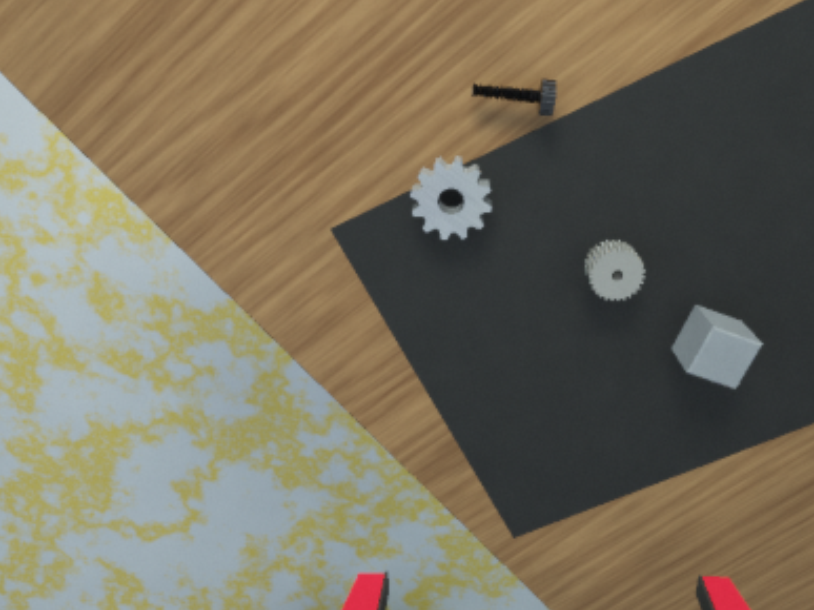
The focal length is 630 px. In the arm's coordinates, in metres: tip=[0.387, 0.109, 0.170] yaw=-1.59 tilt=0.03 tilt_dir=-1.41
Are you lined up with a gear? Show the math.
Gear: pixel (459, 213)
Where the gripper would land: (494, 211)
Offset right in the image ≈ -0.020 m
Offset up in the image ≈ 0.004 m
Image right, in the arm's axes = (cos(yaw), sin(yaw)) = (cos(-1.59), sin(-1.59)) = (-0.019, -1.000)
Image up, in the arm's axes = (-sin(yaw), cos(yaw)) = (1.000, -0.019)
Move = offset right × image right + offset up × image up = -0.020 × (-0.019, -1.000) + 0.004 × (1.000, -0.019) = (0.004, 0.020) m
Goal = tip + move = (0.387, 0.109) + (0.004, 0.020) = (0.391, 0.129) m
Length of the move = √(0.004² + 0.020²) = 0.02040 m
Lined up (within 0.02 m)? 0.02040 ≥ 0.02, so no
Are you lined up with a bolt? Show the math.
Bolt: pixel (522, 95)
Where the gripper would land: (494, 211)
Offset right in the image ≈ 0.015 m
Offset up in the image ≈ 0.067 m
Image right, in the arm's axes = (cos(yaw), sin(yaw)) = (cos(-1.59), sin(-1.59)) = (-0.019, -1.000)
Image up, in the arm's axes = (-sin(yaw), cos(yaw)) = (1.000, -0.019)
Move = offset right × image right + offset up × image up = 0.015 × (-0.019, -1.000) + 0.067 × (1.000, -0.019) = (0.067, -0.016) m
Goal = tip + move = (0.387, 0.109) + (0.067, -0.016) = (0.454, 0.093) m
Length of the move = √(0.067² + (-0.016)²) = 0.069 m
Lined up (within 0.02 m)? 0.069 ≥ 0.02, so no
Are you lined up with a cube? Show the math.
Cube: pixel (716, 348)
Where the gripper would land: (494, 211)
Offset right in the image ≈ 0.129 m
Offset up in the image ≈ -0.076 m
Image right, in the arm's axes = (cos(yaw), sin(yaw)) = (cos(-1.59), sin(-1.59)) = (-0.019, -1.000)
Image up, in the arm's axes = (-sin(yaw), cos(yaw)) = (1.000, -0.019)
Move = offset right × image right + offset up × image up = 0.129 × (-0.019, -1.000) + (-0.076) × (1.000, -0.019) = (-0.078, -0.128) m
Goal = tip + move = (0.387, 0.109) + (-0.078, -0.128) = (0.309, -0.019) m
Length of the move = √((-0.078)² + (-0.128)²) = 0.150 m
Lined up (within 0.02 m)? 0.150 ≥ 0.02, so no
